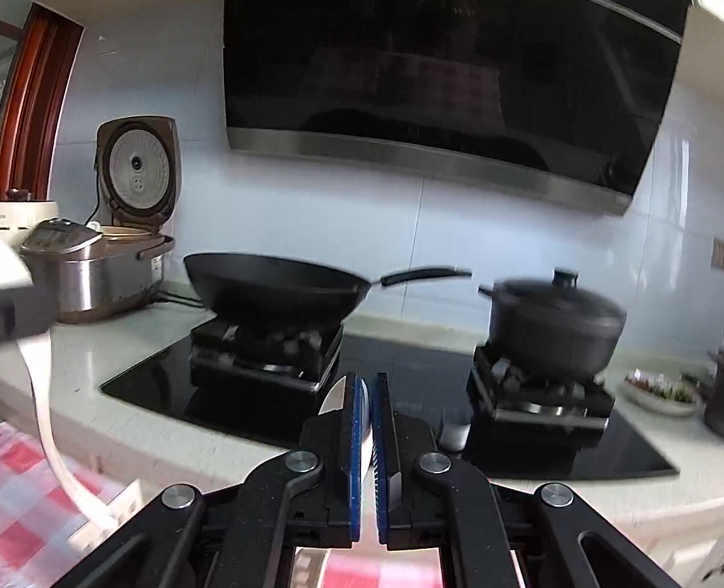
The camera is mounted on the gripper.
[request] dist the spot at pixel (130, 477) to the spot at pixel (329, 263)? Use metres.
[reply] 0.642 metres
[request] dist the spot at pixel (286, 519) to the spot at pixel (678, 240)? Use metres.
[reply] 1.174 metres
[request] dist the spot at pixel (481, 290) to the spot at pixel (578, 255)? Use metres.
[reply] 0.445 metres
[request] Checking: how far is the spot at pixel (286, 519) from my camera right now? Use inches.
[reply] 2.6 inches
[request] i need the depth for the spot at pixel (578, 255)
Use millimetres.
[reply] 849 millimetres
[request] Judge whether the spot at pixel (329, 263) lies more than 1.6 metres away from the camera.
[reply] Nope
